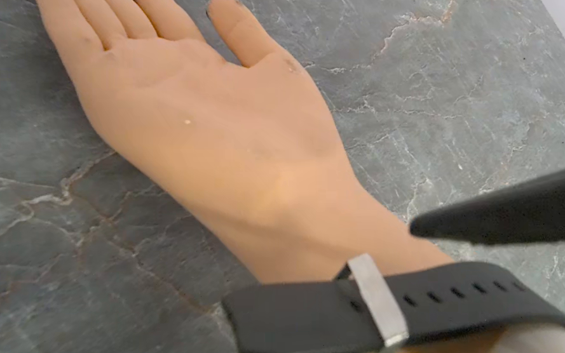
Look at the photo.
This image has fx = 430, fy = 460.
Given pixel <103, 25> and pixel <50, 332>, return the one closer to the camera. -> pixel <50, 332>
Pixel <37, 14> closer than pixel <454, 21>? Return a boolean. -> true
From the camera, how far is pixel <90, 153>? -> 17.0 centimetres
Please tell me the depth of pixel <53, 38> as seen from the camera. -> 17.4 centimetres
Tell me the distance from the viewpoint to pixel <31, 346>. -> 13.6 centimetres
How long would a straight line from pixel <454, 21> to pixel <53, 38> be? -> 32.4 centimetres
